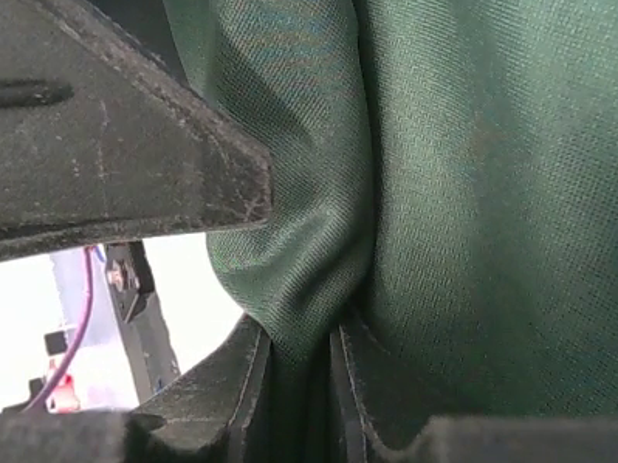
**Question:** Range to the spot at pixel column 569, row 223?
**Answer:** approximately 3.5 inches

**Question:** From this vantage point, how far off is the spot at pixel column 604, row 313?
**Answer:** approximately 3.4 inches

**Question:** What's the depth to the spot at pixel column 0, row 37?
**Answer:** approximately 3.1 inches

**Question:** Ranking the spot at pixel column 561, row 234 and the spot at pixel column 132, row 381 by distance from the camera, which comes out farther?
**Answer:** the spot at pixel column 132, row 381

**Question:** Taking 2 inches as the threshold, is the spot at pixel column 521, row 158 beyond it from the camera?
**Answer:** yes

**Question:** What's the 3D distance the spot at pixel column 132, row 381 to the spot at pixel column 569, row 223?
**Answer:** approximately 15.0 inches

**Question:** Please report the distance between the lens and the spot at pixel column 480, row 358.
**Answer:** approximately 4.2 inches

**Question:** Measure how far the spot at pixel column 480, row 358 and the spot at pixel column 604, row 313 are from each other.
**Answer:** approximately 1.1 inches

